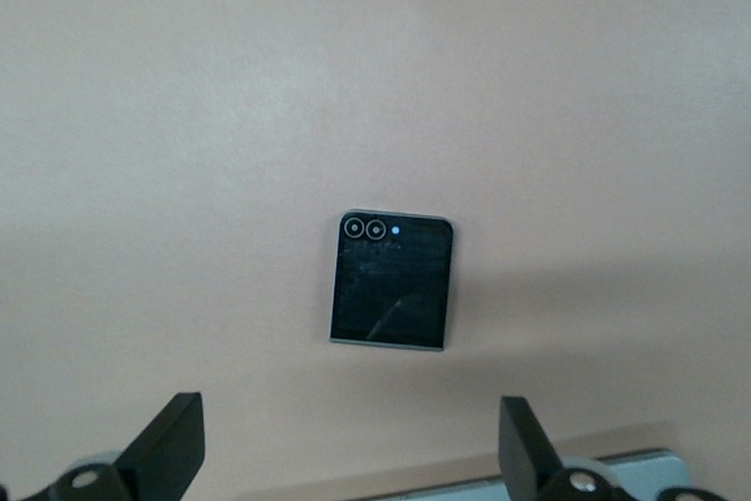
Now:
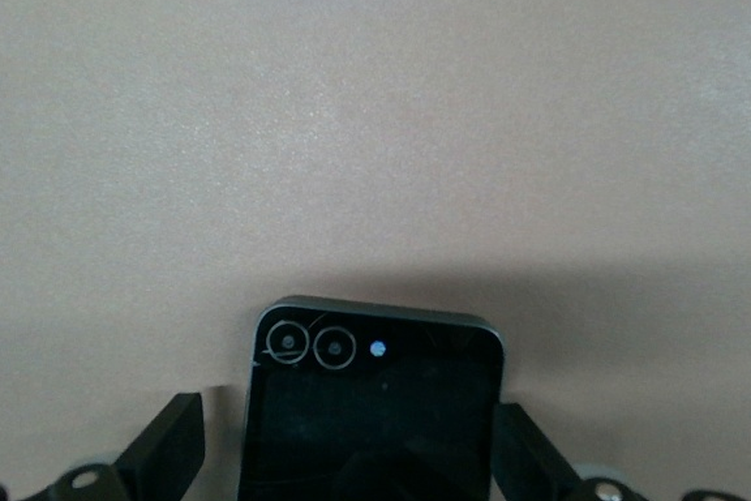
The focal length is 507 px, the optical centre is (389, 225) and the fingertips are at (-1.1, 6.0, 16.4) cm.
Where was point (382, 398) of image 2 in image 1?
[398, 254]
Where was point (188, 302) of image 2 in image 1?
[298, 210]
